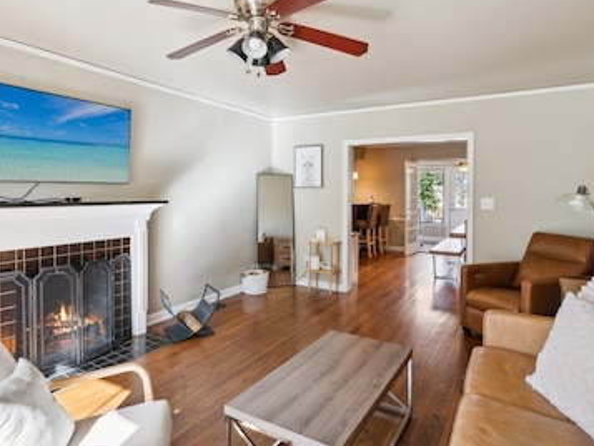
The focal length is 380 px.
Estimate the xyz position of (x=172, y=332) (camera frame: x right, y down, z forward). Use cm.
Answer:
(-119, 101, 361)

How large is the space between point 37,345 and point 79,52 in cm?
227

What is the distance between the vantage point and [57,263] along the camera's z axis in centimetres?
300

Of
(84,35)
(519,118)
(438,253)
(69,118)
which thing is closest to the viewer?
(84,35)

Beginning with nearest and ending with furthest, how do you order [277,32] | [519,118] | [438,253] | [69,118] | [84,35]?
[277,32]
[84,35]
[69,118]
[519,118]
[438,253]

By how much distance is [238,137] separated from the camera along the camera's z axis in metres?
4.90

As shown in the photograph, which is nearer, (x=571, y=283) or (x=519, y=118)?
(x=571, y=283)

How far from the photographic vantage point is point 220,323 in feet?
13.1

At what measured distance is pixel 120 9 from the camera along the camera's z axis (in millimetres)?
2155

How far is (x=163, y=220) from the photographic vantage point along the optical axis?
400cm

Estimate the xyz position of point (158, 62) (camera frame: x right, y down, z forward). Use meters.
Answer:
(-1.17, -1.37, 3.09)

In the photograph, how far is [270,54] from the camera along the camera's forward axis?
6.66ft

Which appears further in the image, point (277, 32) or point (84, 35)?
point (84, 35)

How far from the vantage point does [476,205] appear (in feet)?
14.1

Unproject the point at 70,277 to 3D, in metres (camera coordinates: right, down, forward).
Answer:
(-1.83, 0.42, 3.04)

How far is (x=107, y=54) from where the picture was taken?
2.91 meters

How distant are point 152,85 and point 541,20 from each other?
3.32 metres

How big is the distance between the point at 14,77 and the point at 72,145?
61cm

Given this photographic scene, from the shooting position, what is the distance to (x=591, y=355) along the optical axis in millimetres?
1618

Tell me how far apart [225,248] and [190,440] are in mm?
2847

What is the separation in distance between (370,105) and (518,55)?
195 centimetres

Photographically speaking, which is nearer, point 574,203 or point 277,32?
point 277,32

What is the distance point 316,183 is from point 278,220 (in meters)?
0.77
